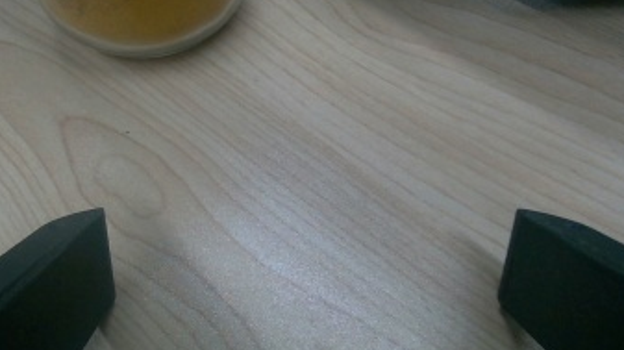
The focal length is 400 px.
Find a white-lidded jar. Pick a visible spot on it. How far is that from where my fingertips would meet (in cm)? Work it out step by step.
Where the fingertips would meet: at (301, 220), depth ≈ 11.2 cm
White-lidded jar: at (141, 15), depth ≈ 10.1 cm
Forward = object depth − fingertip depth = 10.1 − 11.2 = -1.1 cm
Right of the fingertips ≈ -4.1 cm
Down from the fingertips ≈ -5.2 cm
Straight-line distance = √(forward² + right² + down²) = √((-1.1)² + (-4.1)² + (-5.2)²) = 6.7 cm
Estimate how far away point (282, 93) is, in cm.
11.2
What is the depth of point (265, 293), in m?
0.087
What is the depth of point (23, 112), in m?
0.111
